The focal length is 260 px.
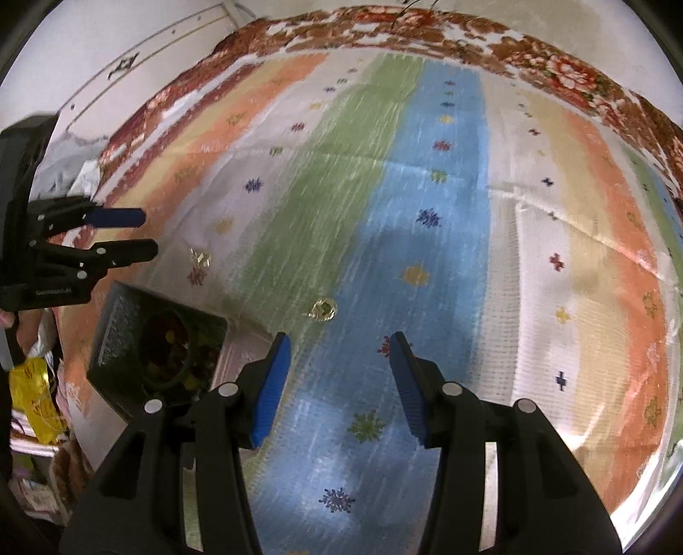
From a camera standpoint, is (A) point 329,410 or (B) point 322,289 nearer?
(A) point 329,410

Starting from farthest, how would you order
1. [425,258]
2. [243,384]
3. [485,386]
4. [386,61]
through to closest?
[386,61]
[425,258]
[485,386]
[243,384]

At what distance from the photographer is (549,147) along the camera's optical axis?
0.26 m

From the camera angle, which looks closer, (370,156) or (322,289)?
(322,289)

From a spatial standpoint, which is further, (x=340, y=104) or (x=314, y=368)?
(x=340, y=104)

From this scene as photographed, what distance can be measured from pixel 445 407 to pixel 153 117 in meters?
0.80

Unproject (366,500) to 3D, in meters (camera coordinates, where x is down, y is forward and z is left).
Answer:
(0.146, 0.124, -0.016)

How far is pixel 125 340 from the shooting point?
170 millimetres

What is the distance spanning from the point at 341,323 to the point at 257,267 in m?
0.09

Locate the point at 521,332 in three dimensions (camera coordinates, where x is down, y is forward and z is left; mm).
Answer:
(44, 165, -140)

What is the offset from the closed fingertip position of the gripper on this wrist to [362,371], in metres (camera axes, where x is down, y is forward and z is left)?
(0.029, 0.044, -0.013)

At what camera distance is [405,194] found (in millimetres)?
240

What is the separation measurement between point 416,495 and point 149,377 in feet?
0.75

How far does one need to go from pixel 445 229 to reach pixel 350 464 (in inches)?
7.93

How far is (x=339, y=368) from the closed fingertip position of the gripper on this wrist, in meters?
0.06

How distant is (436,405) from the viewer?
0.07 metres

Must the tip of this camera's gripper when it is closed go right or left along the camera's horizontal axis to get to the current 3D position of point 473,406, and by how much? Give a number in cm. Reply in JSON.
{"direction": "right", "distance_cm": 3.9}

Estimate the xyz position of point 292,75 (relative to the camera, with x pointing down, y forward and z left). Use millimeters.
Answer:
(-419, 422, 103)

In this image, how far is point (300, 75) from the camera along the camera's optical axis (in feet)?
1.36

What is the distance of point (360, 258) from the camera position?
217 millimetres

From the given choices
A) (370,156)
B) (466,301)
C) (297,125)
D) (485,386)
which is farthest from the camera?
(297,125)

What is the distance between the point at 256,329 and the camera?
200mm

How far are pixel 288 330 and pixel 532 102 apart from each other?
585mm

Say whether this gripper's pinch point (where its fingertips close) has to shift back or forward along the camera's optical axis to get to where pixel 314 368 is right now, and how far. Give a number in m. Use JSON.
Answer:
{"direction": "forward", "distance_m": 0.049}

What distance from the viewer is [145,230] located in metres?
0.26

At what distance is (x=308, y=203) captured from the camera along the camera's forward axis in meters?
0.25

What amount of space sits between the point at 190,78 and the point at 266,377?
0.94 m
